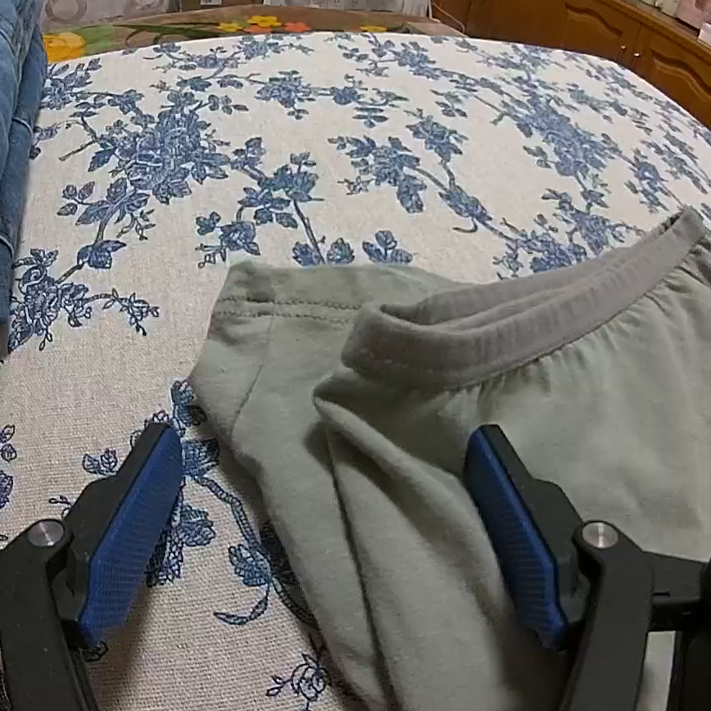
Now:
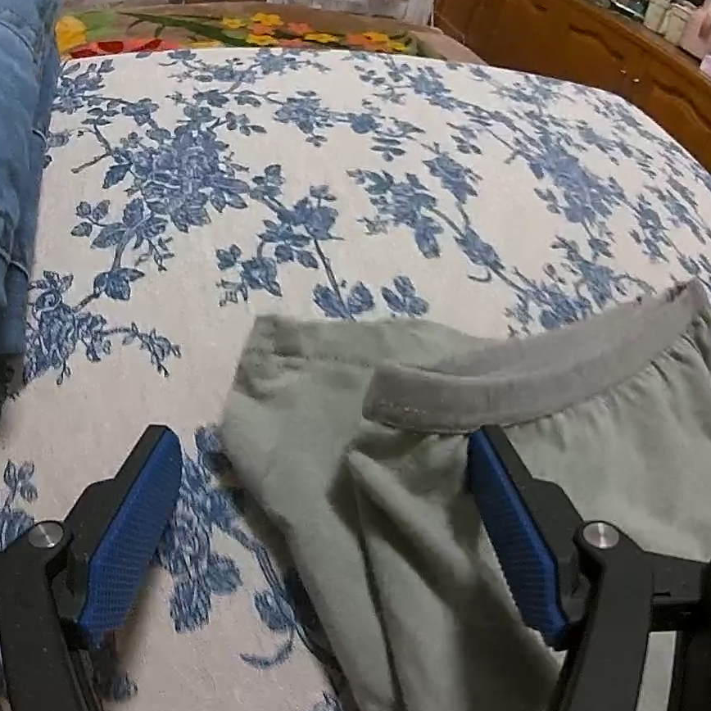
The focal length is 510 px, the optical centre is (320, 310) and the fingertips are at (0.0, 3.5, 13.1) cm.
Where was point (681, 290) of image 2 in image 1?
[674, 221]
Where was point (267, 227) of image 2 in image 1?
[247, 193]
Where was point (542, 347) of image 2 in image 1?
[529, 288]
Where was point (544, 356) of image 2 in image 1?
[531, 296]
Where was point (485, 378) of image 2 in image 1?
[470, 326]
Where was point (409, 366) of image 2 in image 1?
[389, 312]
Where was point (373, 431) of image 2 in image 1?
[350, 378]
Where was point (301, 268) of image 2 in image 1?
[281, 228]
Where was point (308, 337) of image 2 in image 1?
[280, 283]
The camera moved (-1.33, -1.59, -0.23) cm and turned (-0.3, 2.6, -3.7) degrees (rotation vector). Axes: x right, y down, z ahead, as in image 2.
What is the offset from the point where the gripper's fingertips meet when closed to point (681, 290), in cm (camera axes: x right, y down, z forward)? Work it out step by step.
Match in image 1: (674, 221)
Lens distortion: too large to triangulate
Depth by eye ≈ 18.2 cm
Right of the camera ≈ 15.8 cm
Down from the camera ≈ -0.9 cm
Offset = (right, down, depth) - fingertips = (15.8, -0.9, 18.2) - (0.0, 3.5, 13.1) = (15.8, -4.4, 5.1) cm
Is that point where the fingertips would close? no
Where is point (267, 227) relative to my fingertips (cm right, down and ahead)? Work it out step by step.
Match in image 1: (247, 193)
Lens distortion: small
Corrected for the turn = (247, 193) rotated by (0.3, -2.6, 3.7) degrees = (231, 184)
Parallax in y = 184 - 227 = -43 px
Pixels from centre = 184 - 310 = -126 px
Depth = (focal length × move down - pixels from centre × move ahead) / parallax = (510 × (-1.59) - (-126) × (-0.23)) / (-43) = (-810.9 - 28.98) / (-43) = -839.88 / (-43) = 19.5 cm
Right of the camera = (x - centre x) × depth / focal length = (267 - 320) × 19.5 / 510 = -2.0 cm
Down from the camera = (y - centre y) × depth / focal length = (227 - 310) × 19.5 / 510 = -3.2 cm
Offset = (right, down, depth) - fingertips = (-2.0, -3.2, 19.5) - (0.0, 3.5, 13.1) = (-2.0, -6.7, 6.4) cm
Is that point where the fingertips would close? no
